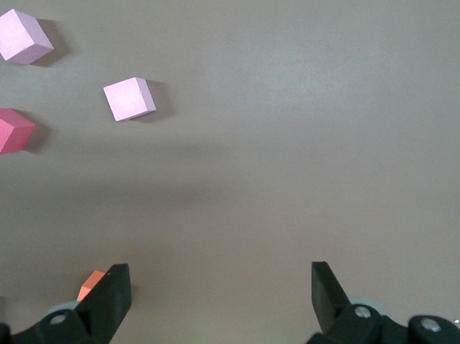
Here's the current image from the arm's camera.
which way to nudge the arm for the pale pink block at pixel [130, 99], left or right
Hmm, left.
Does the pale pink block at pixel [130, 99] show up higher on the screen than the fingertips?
Yes.
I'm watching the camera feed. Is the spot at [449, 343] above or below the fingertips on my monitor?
The spot at [449, 343] appears below the fingertips in the picture.
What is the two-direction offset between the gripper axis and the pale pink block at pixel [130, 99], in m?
The gripper should go 0.180 m left and 0.111 m up.
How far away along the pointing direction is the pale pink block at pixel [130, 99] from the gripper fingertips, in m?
About 0.384 m.
